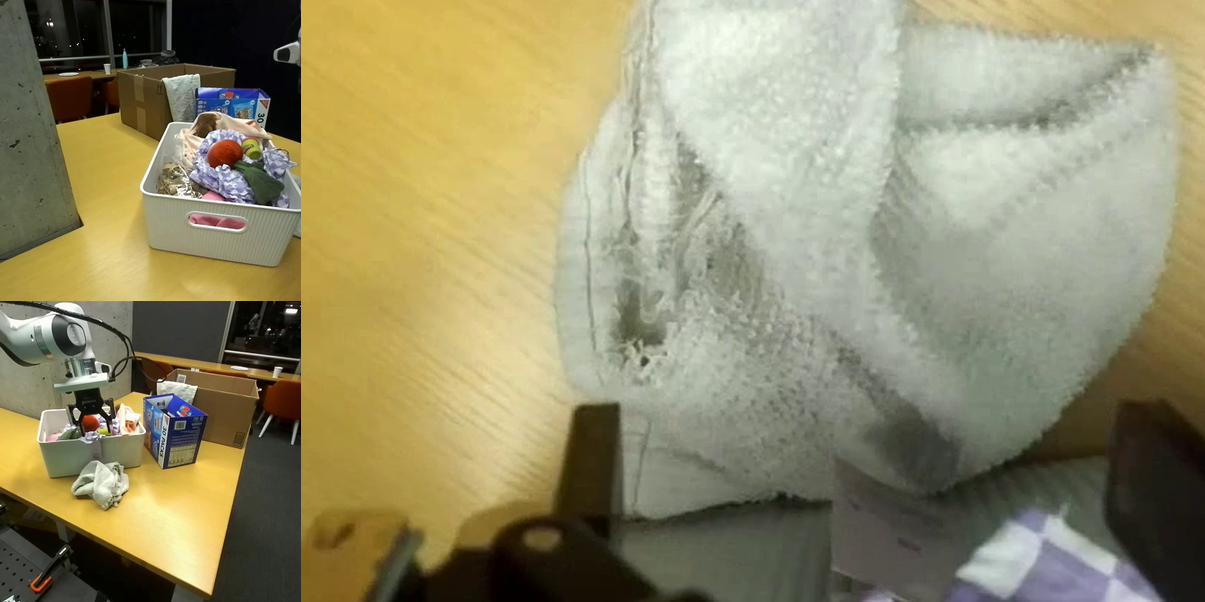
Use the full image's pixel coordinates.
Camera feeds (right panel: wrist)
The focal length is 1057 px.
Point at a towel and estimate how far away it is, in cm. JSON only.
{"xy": [775, 184], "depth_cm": 26.5}
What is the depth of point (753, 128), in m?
0.271
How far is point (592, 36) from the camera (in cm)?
36.3
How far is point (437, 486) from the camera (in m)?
0.403
